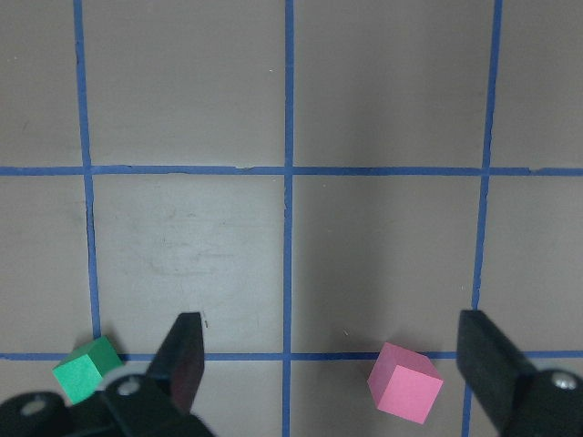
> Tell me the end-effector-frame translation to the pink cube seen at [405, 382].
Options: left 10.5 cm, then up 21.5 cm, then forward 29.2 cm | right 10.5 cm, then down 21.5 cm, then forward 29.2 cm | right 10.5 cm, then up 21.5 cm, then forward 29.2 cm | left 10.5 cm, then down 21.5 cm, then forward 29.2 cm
right 10.5 cm, then down 21.5 cm, then forward 29.2 cm
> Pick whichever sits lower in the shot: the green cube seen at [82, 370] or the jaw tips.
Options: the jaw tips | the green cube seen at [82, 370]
the green cube seen at [82, 370]
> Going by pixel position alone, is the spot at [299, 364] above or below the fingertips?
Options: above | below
below
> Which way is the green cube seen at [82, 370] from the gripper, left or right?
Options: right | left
left
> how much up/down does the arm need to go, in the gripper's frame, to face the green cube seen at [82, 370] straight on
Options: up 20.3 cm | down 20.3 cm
down 20.3 cm
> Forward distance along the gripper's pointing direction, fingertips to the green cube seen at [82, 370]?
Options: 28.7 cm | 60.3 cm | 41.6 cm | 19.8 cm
28.7 cm
